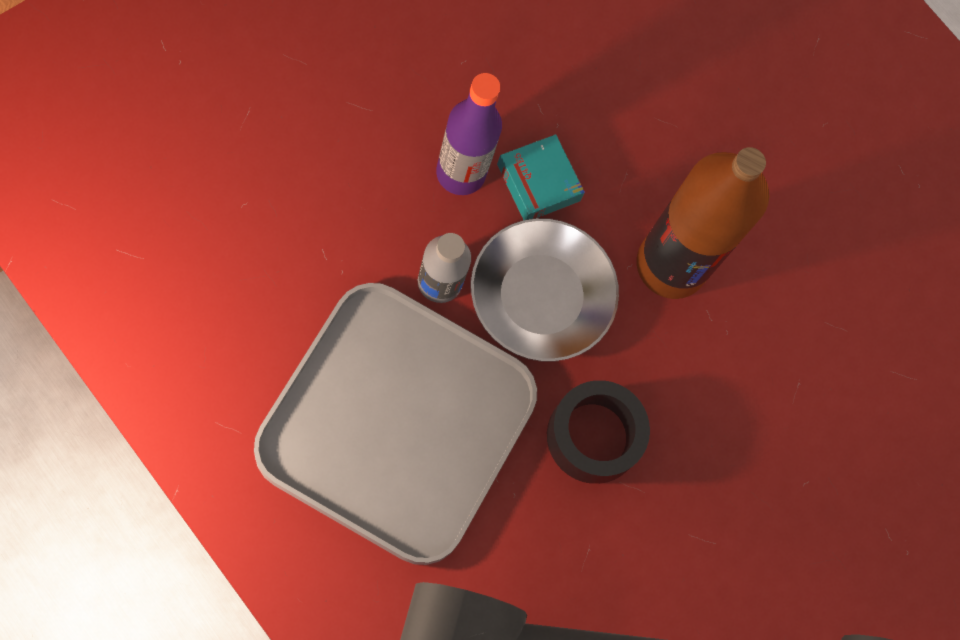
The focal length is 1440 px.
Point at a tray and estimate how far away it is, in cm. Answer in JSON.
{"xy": [396, 423], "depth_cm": 161.8}
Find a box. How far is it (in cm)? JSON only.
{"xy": [540, 178], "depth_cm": 169.8}
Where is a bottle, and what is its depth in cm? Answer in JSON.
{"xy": [470, 138], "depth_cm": 156.9}
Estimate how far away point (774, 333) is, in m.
1.710
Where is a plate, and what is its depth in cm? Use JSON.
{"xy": [544, 289], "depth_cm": 168.5}
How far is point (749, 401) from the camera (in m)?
1.681
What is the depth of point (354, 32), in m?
1.756
